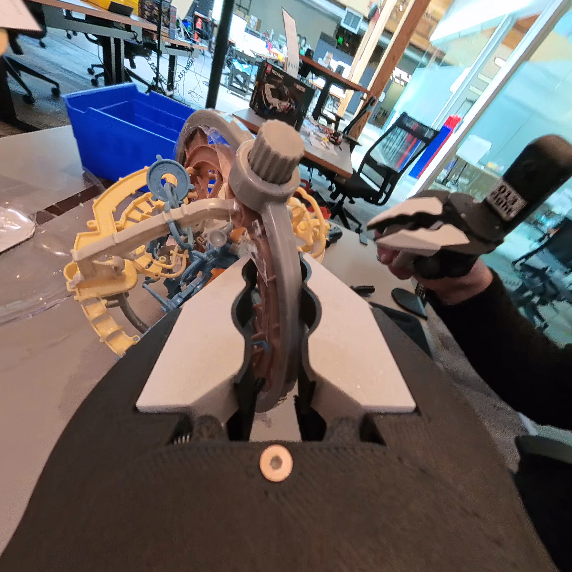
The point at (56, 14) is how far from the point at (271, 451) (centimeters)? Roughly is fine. about 244 cm
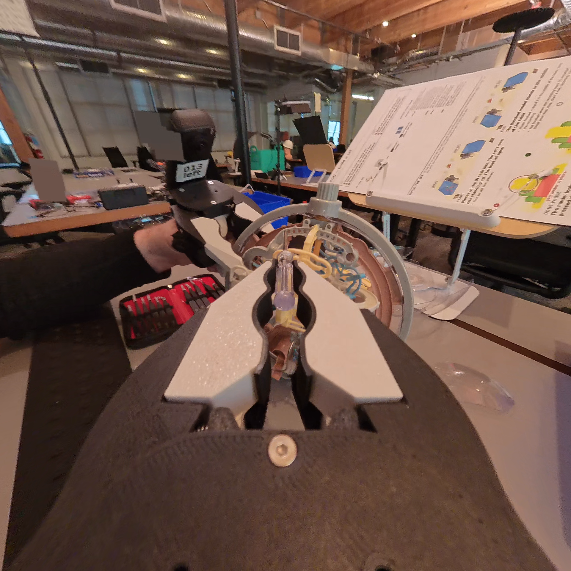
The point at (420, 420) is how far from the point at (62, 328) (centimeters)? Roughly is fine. about 49 cm
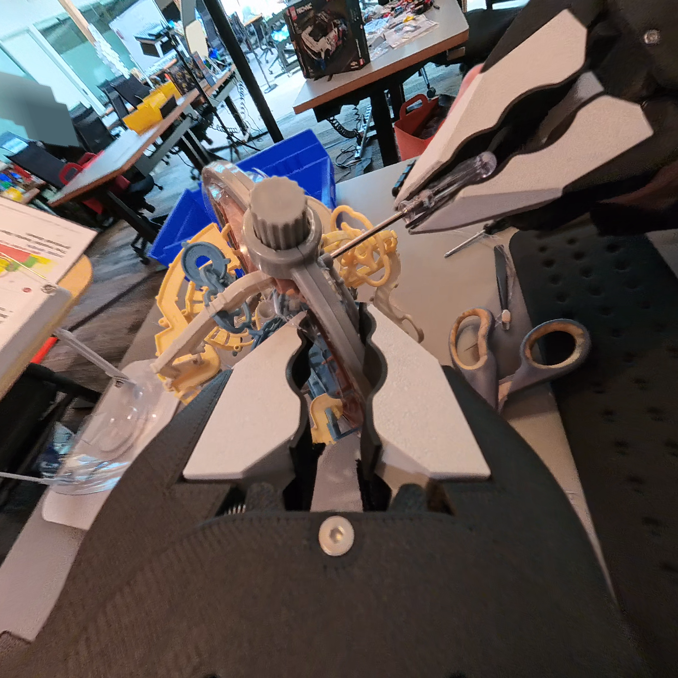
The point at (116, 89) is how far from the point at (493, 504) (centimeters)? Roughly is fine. about 423 cm
